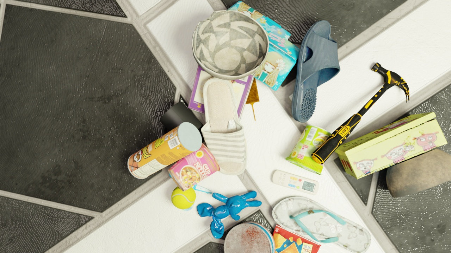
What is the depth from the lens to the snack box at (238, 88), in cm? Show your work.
Opposite edges: (192, 88), (247, 97)
Physical size parallel to the image plane ≈ 14.6 cm
Apparent size = √((247 − 192)² + (97 − 88)²) = 56 px
Focal length ≈ 320 px
Depth = focal length × physical size / apparent size = 320 × 14.6 / 56 = 83.4 cm
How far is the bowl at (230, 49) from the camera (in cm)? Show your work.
Opposite edges: (191, 45), (268, 45)
Physical size parallel to the image plane ≈ 18.3 cm
Apparent size = 268 − 191 = 77 px
Depth = focal length × physical size / apparent size = 320 × 18.3 / 77 = 76.1 cm
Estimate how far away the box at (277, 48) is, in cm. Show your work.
Opposite edges: (228, 9), (297, 57)
Physical size parallel to the image plane ≈ 21.8 cm
Apparent size = √((297 − 228)² + (57 − 9)²) = 84 px
Depth = focal length × physical size / apparent size = 320 × 21.8 / 84 = 83.0 cm
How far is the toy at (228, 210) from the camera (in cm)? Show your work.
Opposite edges: (210, 230), (256, 193)
Physical size parallel to the image plane ≈ 15.8 cm
Apparent size = √((256 − 210)² + (230 − 193)²) = 59 px
Depth = focal length × physical size / apparent size = 320 × 15.8 / 59 = 85.7 cm
